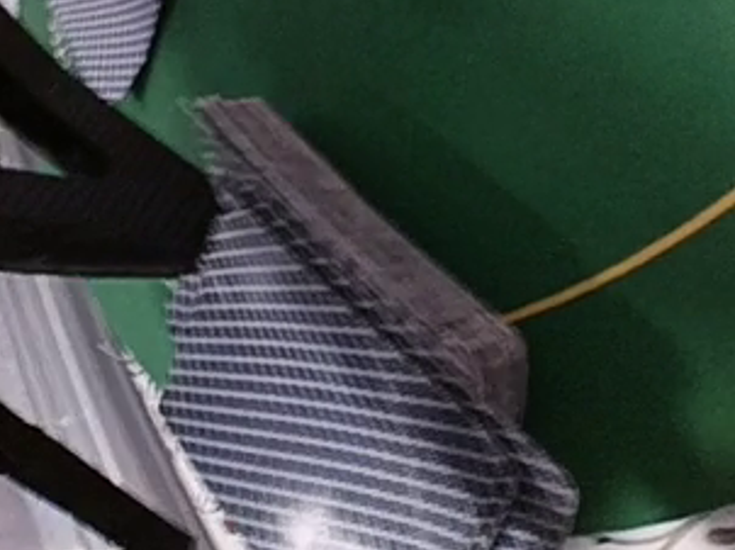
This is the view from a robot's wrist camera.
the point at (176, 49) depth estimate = 8 in
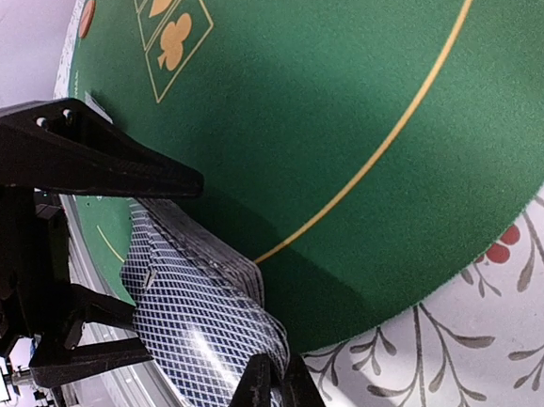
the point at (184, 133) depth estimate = 6 in
